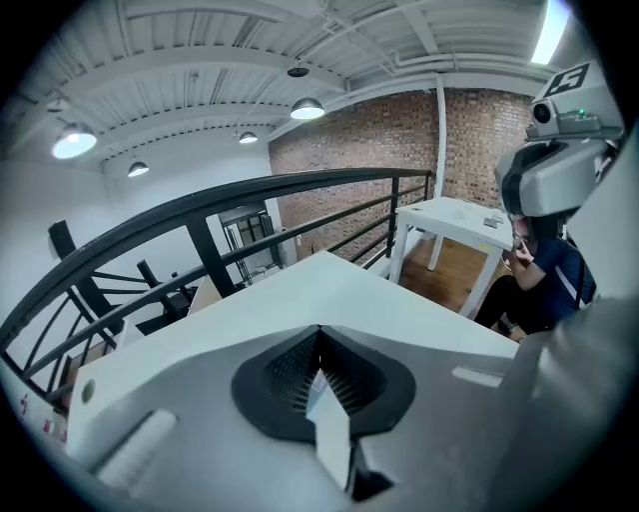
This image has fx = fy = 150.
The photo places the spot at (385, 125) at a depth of 2.18m.
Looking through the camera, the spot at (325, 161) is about 3.58m away.
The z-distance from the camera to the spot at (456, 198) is 1.89m.
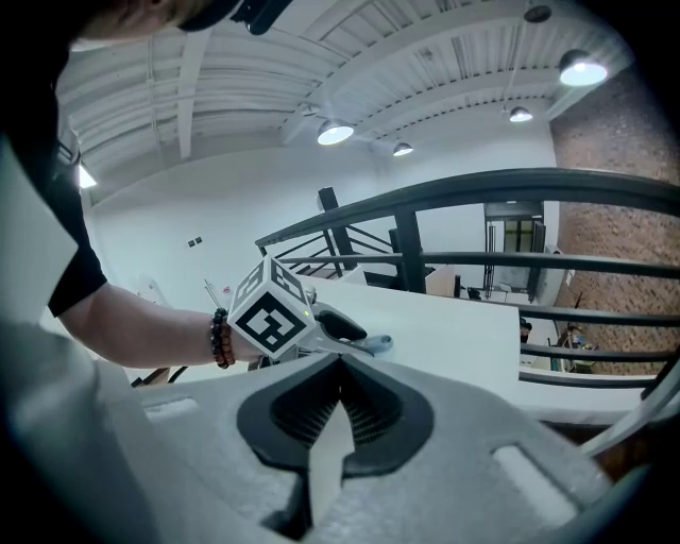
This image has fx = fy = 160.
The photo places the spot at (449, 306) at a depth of 0.28m.
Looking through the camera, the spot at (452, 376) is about 0.16m away.
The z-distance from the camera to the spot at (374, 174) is 4.94m.
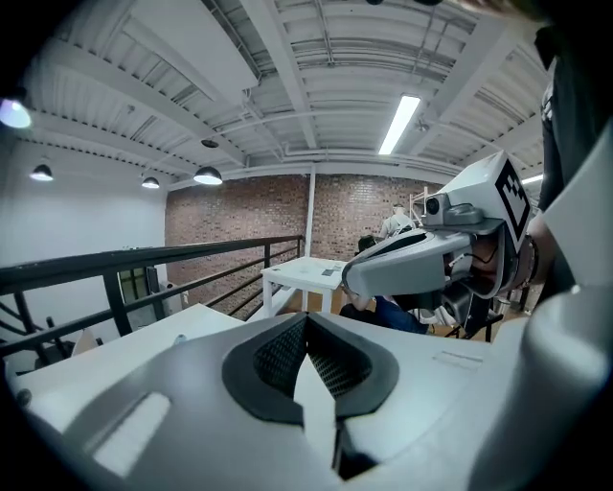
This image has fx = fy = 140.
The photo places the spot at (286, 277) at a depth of 1.03m.
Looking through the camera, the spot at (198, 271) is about 4.06m away.
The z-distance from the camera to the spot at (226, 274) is 1.03m.
